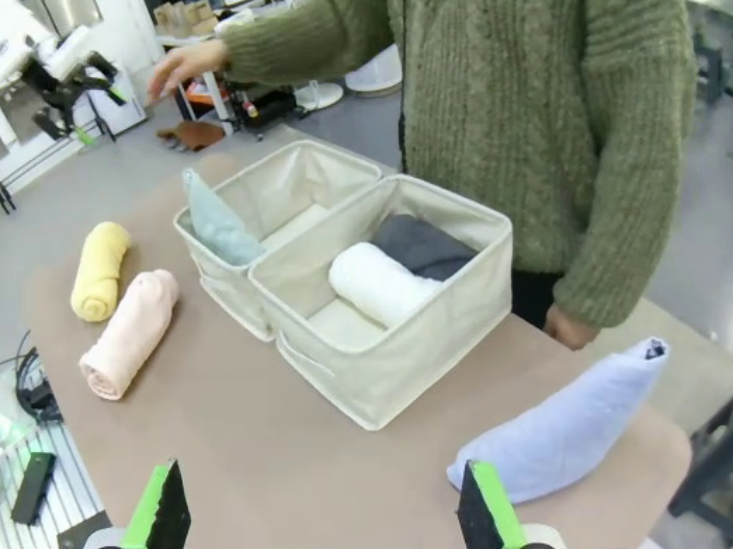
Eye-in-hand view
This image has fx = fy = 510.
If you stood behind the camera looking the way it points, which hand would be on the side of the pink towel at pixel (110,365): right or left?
left
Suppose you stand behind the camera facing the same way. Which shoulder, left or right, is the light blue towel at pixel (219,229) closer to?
left
